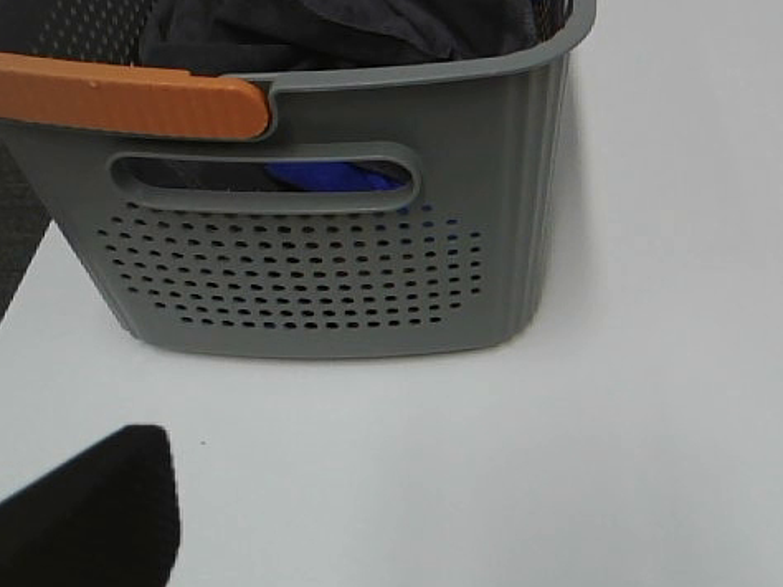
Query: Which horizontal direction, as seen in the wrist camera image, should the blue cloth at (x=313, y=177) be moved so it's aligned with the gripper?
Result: Right.
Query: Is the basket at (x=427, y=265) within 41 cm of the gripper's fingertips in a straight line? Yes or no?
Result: Yes.
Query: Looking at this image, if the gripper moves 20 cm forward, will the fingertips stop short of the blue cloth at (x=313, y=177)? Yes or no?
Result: Yes.
